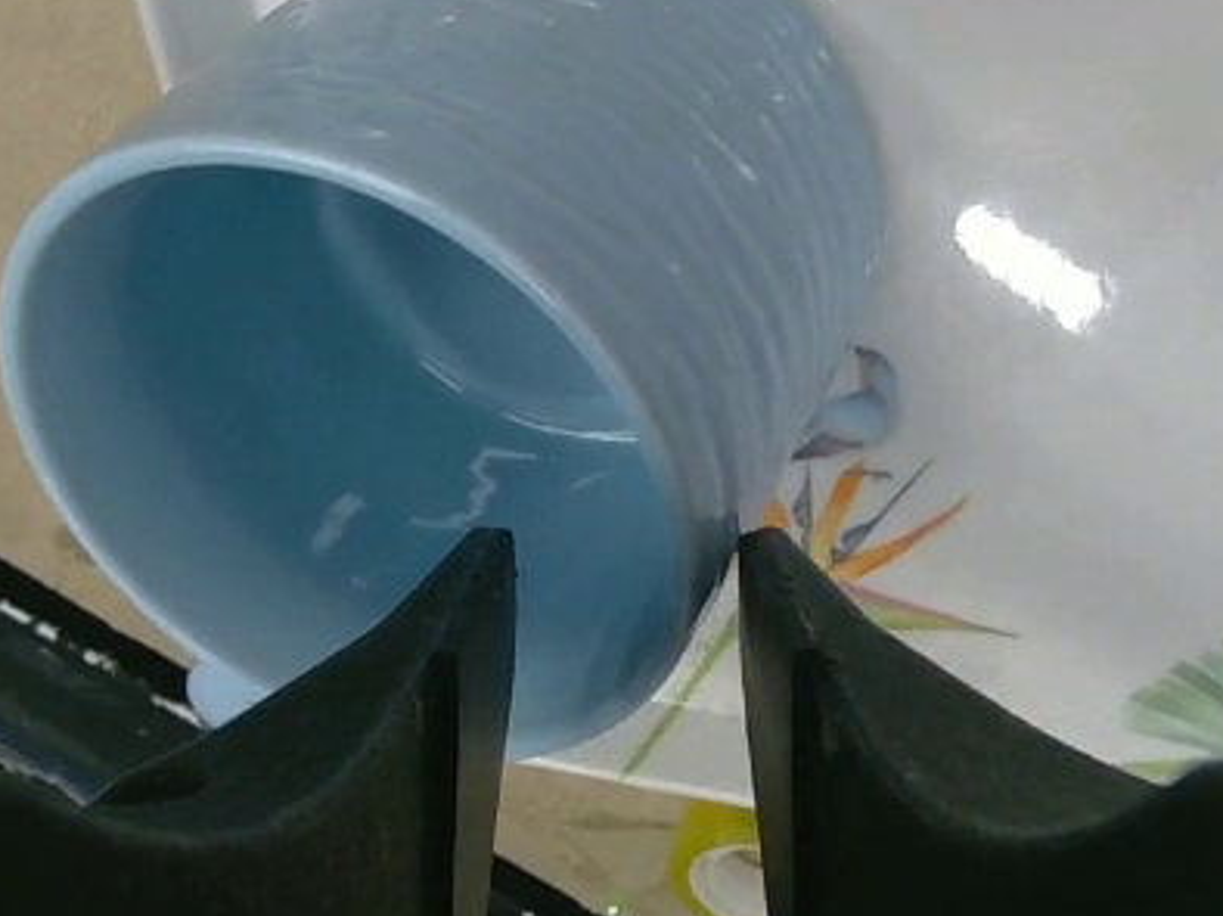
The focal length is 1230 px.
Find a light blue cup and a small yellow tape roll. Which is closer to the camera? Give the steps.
Light blue cup: at (501, 246), depth ≈ 11.6 cm
Small yellow tape roll: at (715, 867), depth ≈ 29.7 cm
Compare the depths: 11.6 < 29.7
Closer to the camera: light blue cup
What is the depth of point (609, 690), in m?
0.152
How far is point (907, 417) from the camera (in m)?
0.215
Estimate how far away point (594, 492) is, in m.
0.200
